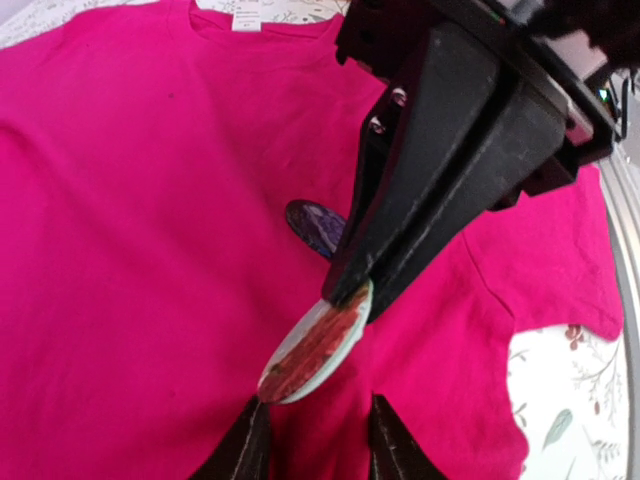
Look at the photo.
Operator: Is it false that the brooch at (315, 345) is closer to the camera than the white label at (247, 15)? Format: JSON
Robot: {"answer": "no"}
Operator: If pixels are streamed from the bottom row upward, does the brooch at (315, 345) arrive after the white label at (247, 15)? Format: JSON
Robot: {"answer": "no"}
